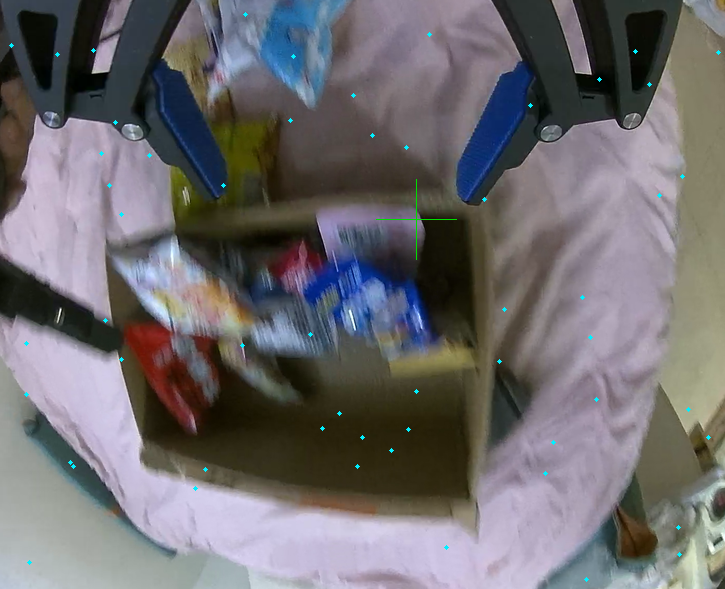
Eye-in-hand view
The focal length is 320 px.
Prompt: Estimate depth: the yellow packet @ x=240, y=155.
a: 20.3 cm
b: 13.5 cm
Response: a

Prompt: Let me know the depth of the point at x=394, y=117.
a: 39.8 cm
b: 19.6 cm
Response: b

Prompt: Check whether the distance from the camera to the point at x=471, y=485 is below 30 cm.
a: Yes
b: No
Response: a

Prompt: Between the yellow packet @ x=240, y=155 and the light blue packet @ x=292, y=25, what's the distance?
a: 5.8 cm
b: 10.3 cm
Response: b

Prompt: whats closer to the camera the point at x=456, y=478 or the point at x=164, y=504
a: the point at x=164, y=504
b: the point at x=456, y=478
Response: b

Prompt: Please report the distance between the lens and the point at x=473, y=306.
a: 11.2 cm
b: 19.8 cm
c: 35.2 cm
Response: b

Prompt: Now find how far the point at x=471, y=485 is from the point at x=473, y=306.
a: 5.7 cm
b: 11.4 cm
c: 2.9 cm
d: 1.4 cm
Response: b

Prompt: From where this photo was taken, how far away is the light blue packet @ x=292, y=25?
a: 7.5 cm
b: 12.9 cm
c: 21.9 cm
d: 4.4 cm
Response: b

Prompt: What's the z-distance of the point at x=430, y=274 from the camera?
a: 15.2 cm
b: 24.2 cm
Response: b

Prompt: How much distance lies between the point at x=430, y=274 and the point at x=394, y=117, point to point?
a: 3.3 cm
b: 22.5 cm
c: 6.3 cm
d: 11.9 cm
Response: d

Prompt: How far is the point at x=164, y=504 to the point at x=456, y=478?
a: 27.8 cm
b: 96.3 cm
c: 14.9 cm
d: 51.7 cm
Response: b

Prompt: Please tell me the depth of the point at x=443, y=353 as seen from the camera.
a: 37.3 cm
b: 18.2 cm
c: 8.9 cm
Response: b

